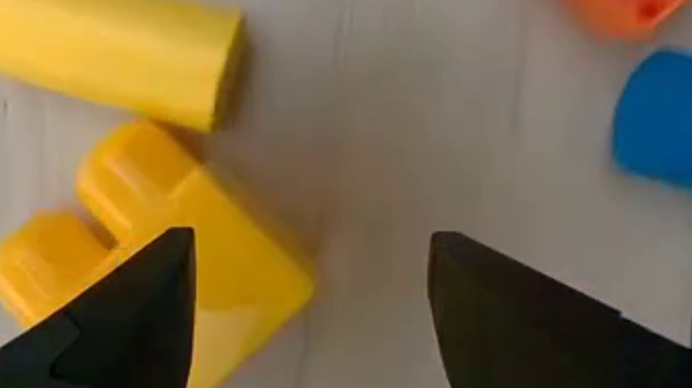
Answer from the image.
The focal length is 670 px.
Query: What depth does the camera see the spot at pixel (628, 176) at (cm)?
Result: 18.1cm
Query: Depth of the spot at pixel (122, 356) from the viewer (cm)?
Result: 6.4cm
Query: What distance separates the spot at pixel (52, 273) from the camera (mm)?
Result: 147mm
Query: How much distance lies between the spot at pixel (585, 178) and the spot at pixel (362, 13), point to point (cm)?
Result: 7.0cm
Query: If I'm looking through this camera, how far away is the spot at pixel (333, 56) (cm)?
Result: 17.3cm
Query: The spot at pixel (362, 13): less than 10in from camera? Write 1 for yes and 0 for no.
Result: 1
